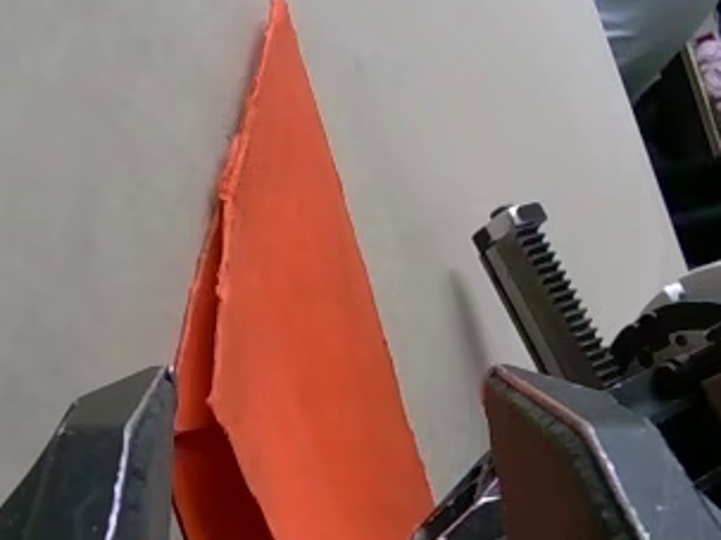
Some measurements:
What's the depth to point (481, 336)?
1: 479 millimeters
2: 237 millimeters
Answer: 2
What's the distance from my viewpoint to point (367, 312)?
1: 60 millimeters
2: 105 millimeters
3: 183 millimeters
4: 318 millimeters
Answer: 3
Does point (22, 170) lie beyond 90 millimeters of the camera?
1: Yes
2: No
Answer: 1
From where the camera is, is point (405, 243) the more distant one compared to point (334, 379)?
1: Yes
2: No
Answer: 1
